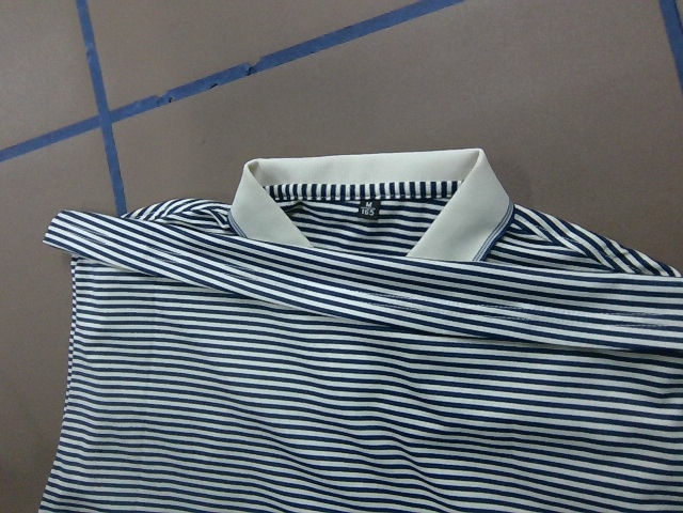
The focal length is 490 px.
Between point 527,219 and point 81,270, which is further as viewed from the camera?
point 81,270

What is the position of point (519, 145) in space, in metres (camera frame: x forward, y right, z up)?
(0.311, 0.111, 0.069)

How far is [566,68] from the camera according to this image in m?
0.30

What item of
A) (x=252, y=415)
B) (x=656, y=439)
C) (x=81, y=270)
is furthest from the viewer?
(x=81, y=270)

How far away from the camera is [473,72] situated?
31.8cm

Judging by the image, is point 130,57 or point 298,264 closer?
point 298,264

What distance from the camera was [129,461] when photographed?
36.9 centimetres

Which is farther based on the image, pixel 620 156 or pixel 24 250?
pixel 24 250

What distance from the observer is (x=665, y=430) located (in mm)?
279

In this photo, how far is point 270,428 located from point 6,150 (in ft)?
1.04

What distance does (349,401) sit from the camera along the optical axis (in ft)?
1.05

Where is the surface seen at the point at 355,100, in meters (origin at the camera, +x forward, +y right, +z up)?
(0.338, 0.009, 0.105)

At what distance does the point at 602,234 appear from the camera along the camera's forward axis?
11.77 inches

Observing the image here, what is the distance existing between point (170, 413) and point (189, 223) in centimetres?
13.9

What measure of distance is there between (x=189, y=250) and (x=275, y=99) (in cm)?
12.3

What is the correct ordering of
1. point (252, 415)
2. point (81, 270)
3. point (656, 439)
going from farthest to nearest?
point (81, 270) → point (252, 415) → point (656, 439)

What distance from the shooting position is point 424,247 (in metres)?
0.31

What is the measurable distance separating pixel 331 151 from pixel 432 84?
0.262ft

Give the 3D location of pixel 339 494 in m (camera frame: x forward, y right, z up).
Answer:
(0.325, -0.002, -0.158)

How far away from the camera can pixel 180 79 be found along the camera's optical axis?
0.37m

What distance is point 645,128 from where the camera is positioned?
294 mm

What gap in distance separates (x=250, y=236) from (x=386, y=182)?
0.330 feet

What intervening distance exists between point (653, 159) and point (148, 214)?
0.34 meters
